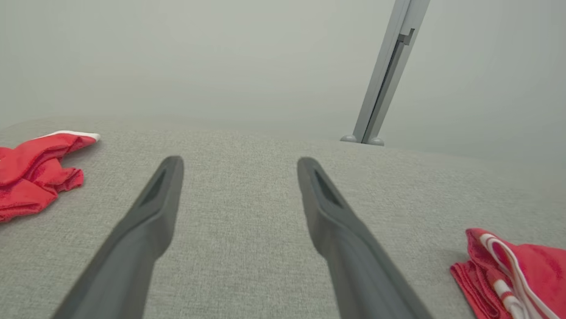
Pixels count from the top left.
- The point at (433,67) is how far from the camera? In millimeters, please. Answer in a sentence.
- The z-distance from the camera to the point at (433,67) is 692 millimeters.
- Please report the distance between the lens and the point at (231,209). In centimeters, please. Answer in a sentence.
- In camera coordinates, the point at (231,209) has a depth of 27.8 centimeters.
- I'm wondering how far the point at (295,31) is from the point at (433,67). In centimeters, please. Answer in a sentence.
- The straight-line distance between the point at (433,67) and the point at (295,31) is 32.2 centimeters.
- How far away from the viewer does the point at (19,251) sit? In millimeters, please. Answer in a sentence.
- The distance between the lens and the point at (19,251) is 202 millimeters.
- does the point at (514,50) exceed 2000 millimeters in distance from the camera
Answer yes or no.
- No.
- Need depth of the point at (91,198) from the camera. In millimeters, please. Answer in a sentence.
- The point at (91,198) has a depth from the camera of 259 millimeters.
